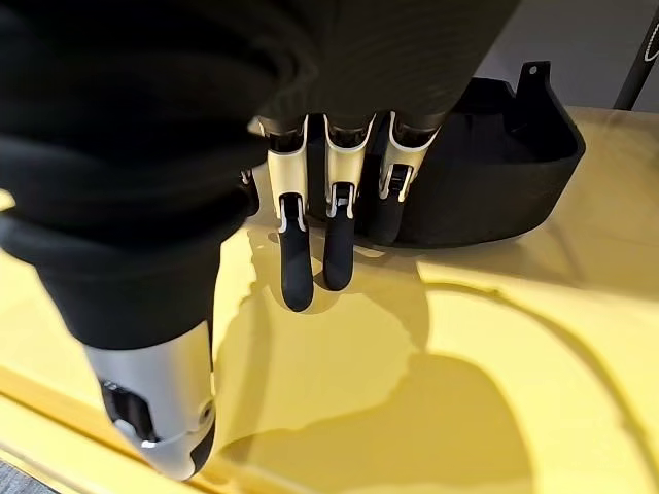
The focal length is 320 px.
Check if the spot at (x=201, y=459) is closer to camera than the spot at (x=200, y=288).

no

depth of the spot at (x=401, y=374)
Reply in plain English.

Along the camera's viewing axis, the spot at (x=401, y=374) is 0.153 metres out.

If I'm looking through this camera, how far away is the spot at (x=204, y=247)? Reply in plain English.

In this image, the depth of the spot at (x=204, y=247) is roughly 0.059 metres.

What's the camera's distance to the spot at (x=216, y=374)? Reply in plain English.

Seen from the camera, the spot at (x=216, y=374) lies at a depth of 0.151 metres.

